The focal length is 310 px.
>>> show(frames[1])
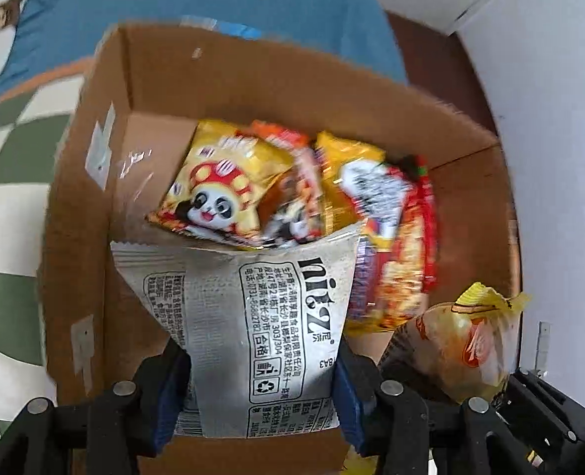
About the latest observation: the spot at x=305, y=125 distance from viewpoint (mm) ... 243
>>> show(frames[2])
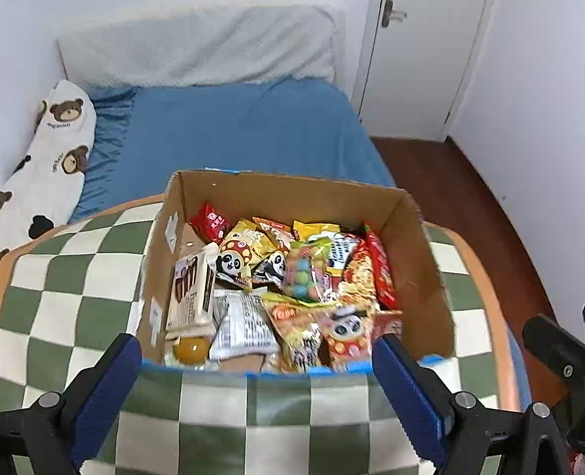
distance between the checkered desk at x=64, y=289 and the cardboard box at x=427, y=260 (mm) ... 501
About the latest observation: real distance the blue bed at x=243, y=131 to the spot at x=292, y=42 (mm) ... 634
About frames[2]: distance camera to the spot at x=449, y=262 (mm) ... 505
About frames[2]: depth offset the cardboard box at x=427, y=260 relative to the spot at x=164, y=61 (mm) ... -865
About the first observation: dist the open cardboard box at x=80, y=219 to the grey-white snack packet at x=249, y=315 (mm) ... 116
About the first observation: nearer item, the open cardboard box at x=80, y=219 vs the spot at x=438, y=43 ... open cardboard box at x=80, y=219
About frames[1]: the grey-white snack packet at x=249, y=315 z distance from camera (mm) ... 92
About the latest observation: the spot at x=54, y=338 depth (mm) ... 299
